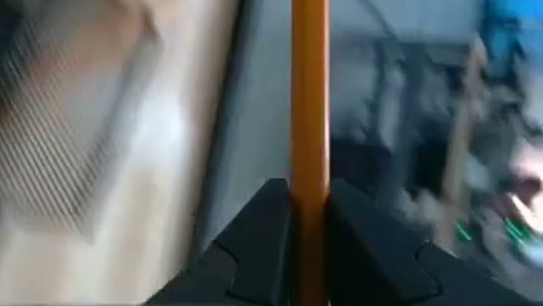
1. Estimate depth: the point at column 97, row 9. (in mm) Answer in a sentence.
The depth of the point at column 97, row 9 is 328 millimeters.
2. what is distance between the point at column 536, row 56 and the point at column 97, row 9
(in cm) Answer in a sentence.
Going straight from the point at column 536, row 56 to the point at column 97, row 9 covers 364.0 centimeters.
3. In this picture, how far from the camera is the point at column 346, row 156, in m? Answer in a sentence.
Seen from the camera, the point at column 346, row 156 lies at a depth of 2.788 meters.
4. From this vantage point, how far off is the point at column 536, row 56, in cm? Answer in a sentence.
In this image, the depth of the point at column 536, row 56 is roughly 337.5 centimeters.
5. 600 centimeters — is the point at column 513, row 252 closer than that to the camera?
Yes.
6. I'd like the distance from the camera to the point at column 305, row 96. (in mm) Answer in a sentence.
Along the camera's viewing axis, the point at column 305, row 96 is 100 millimeters out.
